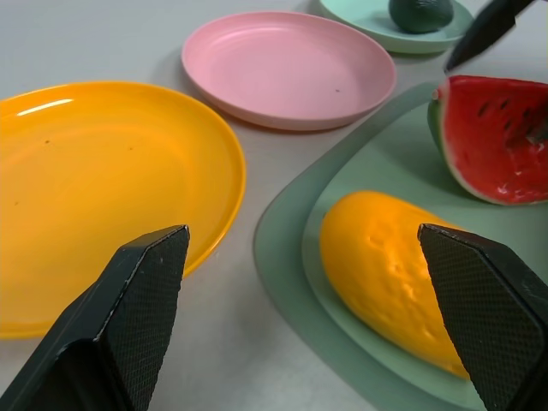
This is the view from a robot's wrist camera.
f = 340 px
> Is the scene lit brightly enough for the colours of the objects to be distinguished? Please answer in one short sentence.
Yes, the scene is lit well enough for the colours to be clearly distinguished.
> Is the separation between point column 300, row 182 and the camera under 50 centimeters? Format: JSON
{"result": true}
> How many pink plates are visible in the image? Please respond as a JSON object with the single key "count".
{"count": 1}
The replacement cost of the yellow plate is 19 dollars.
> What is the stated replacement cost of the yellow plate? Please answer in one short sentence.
The stated replacement cost of the yellow plate is 19 dollars.
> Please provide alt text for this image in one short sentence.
A robotic gripper is positioned above a pale table holding colourful dishes, a piece of watermelon and a yellow-orange fruit-like object.
